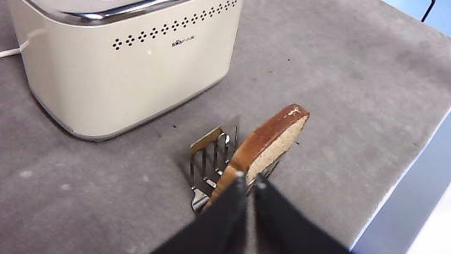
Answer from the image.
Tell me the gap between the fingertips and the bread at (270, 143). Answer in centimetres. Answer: 19.7 centimeters
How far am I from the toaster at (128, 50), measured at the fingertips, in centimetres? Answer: 28.1 centimeters
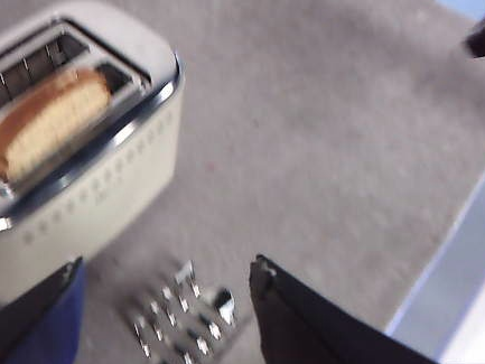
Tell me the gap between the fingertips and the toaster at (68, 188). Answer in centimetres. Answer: 26.5 centimeters
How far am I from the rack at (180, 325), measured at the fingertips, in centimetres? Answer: 39.5 centimeters
